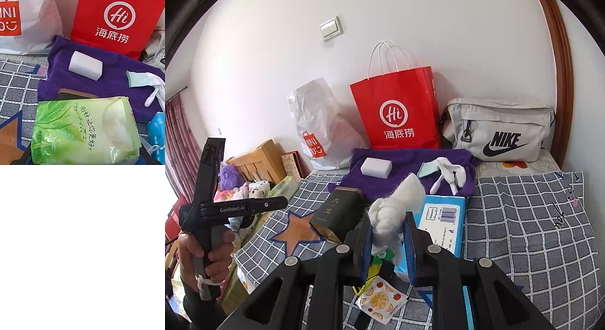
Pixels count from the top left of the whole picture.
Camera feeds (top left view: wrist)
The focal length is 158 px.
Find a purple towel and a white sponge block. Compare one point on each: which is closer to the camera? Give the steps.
Purple towel: pixel (114, 83), depth ≈ 42.3 cm
White sponge block: pixel (85, 65), depth ≈ 38.1 cm
Compare the depths: 38.1 < 42.3
Closer to the camera: white sponge block
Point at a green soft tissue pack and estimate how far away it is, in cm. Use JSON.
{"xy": [85, 131], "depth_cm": 10.8}
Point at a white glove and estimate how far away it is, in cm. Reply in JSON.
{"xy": [157, 90], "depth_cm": 39.8}
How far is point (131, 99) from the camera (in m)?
0.399
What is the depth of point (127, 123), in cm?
11.2
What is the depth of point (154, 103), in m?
0.413
